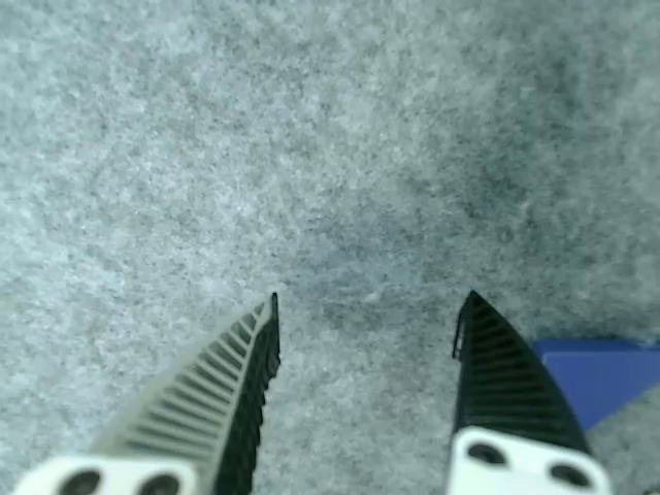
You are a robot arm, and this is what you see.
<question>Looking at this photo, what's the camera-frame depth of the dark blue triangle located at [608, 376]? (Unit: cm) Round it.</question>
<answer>about 14 cm</answer>
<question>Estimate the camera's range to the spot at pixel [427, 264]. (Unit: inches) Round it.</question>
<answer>about 5 in</answer>
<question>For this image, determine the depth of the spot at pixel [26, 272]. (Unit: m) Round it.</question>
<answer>about 0.13 m</answer>
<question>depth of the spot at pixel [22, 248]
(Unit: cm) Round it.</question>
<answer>about 13 cm</answer>
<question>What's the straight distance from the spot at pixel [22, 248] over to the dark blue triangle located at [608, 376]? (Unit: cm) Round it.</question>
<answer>about 17 cm</answer>
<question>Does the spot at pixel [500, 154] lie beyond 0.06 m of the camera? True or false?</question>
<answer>true</answer>
